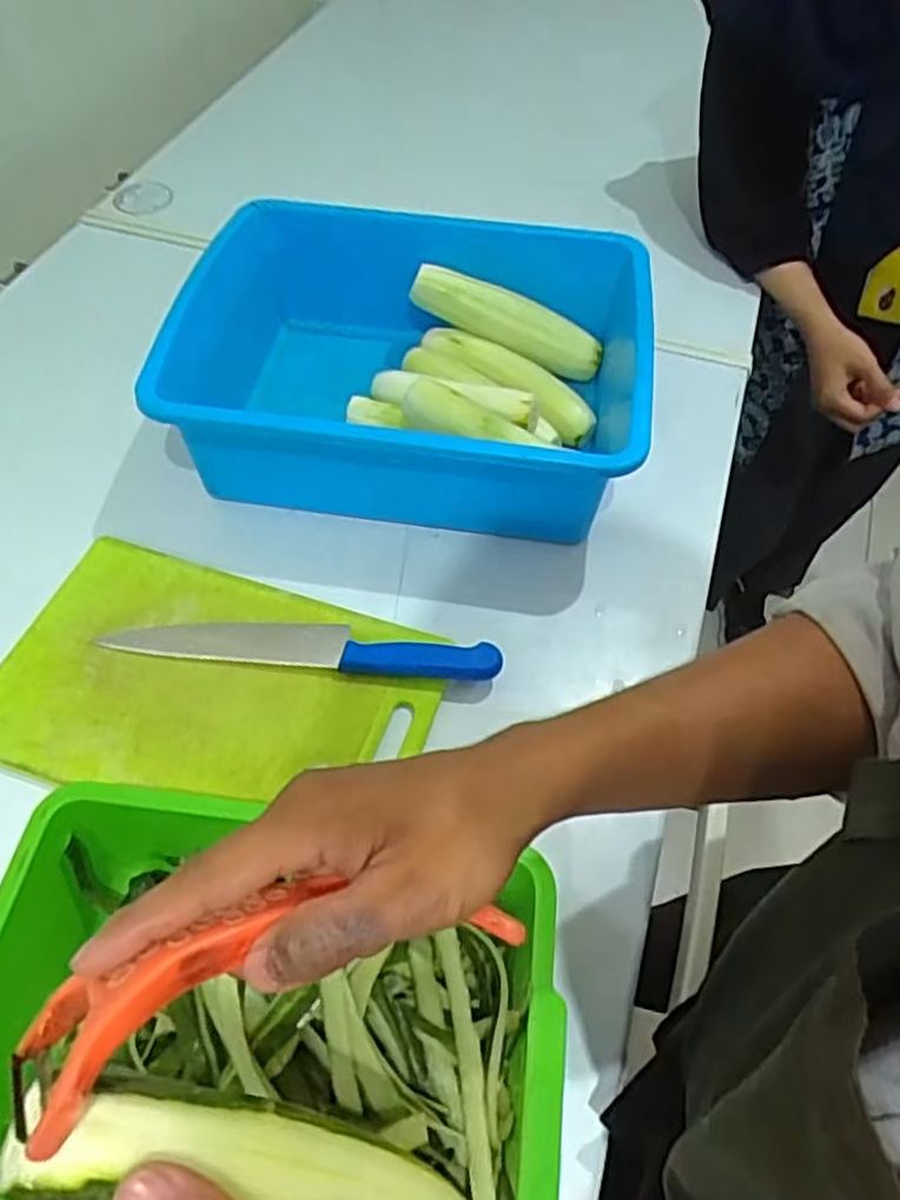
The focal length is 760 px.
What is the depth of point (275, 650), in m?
0.582
